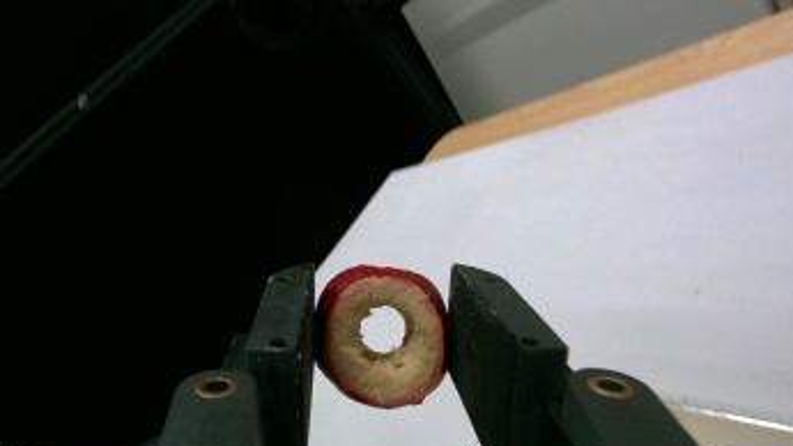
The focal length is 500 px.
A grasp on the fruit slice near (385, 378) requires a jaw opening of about 0.022 m.
